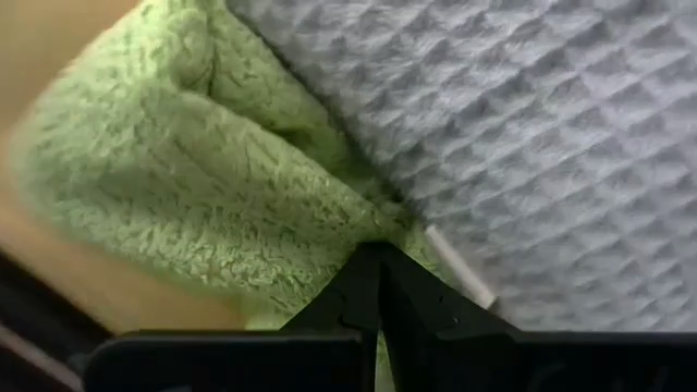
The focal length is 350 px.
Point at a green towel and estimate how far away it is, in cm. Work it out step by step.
Position in the image: (186, 185)
Edge pixels: (150, 267), (324, 107)
Span in pixels = sqrt((324 - 150)**2 + (267 - 107)**2) = 236 px
Actual span ~ 6.7 cm
Depth = focal length * actual span / span in pixels = 350 * 6.7 / 236 = 9.9 cm
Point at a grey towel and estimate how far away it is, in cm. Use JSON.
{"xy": [523, 121], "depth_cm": 8.6}
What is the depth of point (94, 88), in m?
0.085
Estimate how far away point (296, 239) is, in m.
0.103
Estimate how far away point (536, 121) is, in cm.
8.6
